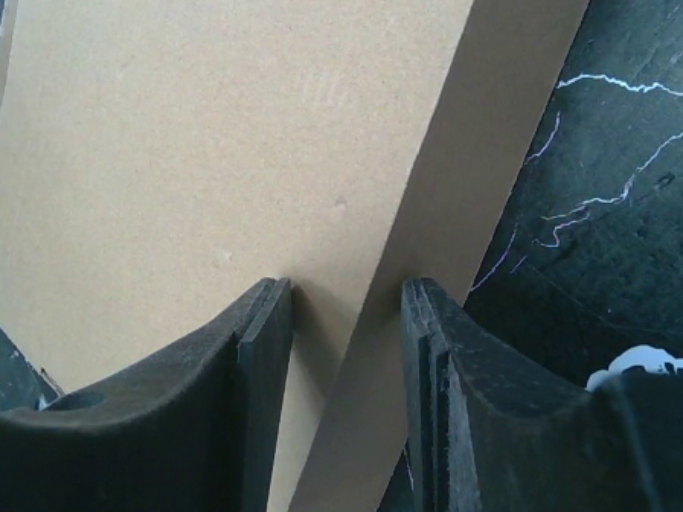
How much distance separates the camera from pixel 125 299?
7.65 inches

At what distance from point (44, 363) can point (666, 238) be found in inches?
8.45

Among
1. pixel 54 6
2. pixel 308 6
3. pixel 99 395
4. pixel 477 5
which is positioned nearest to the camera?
pixel 99 395

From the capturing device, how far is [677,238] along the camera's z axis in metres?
0.15

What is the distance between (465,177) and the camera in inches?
5.78

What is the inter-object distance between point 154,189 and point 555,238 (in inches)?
4.63

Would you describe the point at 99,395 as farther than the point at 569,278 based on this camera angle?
No

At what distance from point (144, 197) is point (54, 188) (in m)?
0.05

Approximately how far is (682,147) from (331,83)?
9.0cm

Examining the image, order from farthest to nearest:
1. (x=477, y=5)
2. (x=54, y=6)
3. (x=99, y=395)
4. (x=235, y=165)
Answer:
(x=54, y=6), (x=235, y=165), (x=477, y=5), (x=99, y=395)

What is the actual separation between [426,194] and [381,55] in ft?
0.11

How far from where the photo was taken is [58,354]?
0.734ft

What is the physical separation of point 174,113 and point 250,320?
3.27 inches

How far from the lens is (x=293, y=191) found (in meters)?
0.15

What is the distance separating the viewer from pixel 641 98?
15.0 cm

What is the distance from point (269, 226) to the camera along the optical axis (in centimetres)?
15.2

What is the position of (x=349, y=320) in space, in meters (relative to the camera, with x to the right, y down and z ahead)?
(0.002, 0.015, 0.140)

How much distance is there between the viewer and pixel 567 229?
0.17 m

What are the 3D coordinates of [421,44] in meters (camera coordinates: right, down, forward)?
(0.017, -0.044, 0.121)

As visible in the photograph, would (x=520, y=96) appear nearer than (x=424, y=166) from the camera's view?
No

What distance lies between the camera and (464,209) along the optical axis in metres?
0.15

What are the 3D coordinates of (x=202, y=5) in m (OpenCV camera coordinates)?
(-0.037, -0.067, 0.159)

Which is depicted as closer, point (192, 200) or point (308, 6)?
point (308, 6)
